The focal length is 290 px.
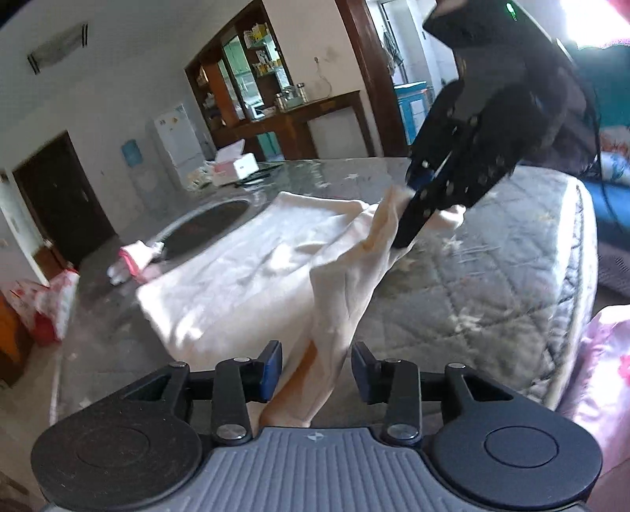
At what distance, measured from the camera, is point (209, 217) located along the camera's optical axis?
592 millimetres

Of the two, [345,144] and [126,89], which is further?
[126,89]

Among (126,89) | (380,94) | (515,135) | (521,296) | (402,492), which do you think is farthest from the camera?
(126,89)

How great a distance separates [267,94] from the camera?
112.61 inches

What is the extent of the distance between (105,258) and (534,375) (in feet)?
3.061

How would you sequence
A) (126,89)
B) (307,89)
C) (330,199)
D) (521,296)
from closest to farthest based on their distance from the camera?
(521,296) < (330,199) < (307,89) < (126,89)

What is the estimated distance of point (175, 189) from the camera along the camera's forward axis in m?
3.859

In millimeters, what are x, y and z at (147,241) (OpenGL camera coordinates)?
(-418, 88, -631)

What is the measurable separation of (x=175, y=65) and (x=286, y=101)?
2.912 m

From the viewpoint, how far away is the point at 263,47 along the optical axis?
251.8 centimetres

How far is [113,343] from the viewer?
305 millimetres

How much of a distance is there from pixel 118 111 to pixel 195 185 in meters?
3.859

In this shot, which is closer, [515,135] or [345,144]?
[515,135]

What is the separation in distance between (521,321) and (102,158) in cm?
476.2

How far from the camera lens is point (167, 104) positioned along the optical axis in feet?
11.342

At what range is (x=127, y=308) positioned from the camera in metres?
0.370

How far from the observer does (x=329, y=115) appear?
94.86 inches

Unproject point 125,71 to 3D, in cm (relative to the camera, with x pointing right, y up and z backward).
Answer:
(-285.0, 306.3, -283.3)

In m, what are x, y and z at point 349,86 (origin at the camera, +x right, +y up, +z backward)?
(0.266, 1.575, -2.034)

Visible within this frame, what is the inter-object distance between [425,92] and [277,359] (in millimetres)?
3579

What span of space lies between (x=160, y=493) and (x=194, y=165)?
14.386ft

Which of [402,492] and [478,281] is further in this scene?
[478,281]

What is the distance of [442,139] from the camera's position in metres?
0.199
